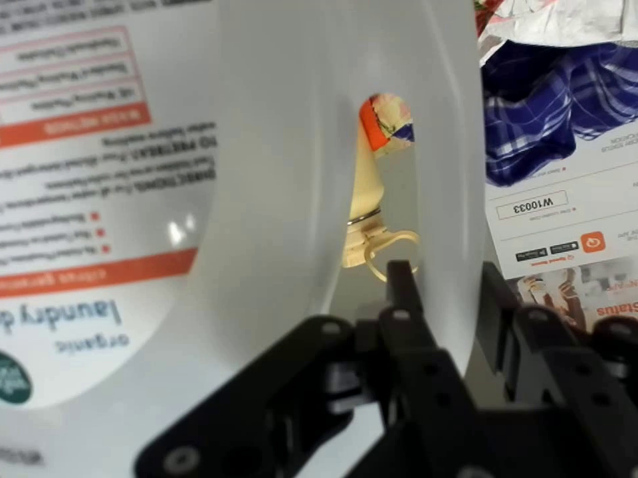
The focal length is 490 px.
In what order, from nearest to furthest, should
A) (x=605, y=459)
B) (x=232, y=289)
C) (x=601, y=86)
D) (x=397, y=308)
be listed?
(x=605, y=459)
(x=397, y=308)
(x=232, y=289)
(x=601, y=86)

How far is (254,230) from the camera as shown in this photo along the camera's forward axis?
15.2cm

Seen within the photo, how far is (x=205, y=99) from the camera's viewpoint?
0.471 feet

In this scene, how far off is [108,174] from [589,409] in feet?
0.453

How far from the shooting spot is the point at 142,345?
0.163 metres

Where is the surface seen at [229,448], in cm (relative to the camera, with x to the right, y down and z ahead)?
(-1.5, 3.6, 8.5)

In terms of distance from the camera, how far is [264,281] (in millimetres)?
157

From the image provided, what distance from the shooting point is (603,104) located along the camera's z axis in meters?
0.455

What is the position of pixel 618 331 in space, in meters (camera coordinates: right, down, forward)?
(0.072, 0.022, 0.113)

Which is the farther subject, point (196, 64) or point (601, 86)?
point (601, 86)

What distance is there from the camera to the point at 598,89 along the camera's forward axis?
17.46 inches

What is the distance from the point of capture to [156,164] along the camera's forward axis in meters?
0.148

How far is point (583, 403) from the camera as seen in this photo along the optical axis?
3.34 inches

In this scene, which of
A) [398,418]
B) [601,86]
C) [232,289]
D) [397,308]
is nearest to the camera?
[398,418]

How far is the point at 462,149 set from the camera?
0.481ft

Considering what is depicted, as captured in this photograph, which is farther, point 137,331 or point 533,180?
point 533,180

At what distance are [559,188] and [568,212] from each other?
0.179 ft

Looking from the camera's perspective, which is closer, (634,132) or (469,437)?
(469,437)

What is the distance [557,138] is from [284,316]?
1.417 ft

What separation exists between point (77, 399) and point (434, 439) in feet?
0.467

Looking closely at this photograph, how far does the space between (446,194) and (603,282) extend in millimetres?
1006

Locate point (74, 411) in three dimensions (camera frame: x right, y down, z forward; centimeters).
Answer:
(-8.4, 6.0, 17.5)

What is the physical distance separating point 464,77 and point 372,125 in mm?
325
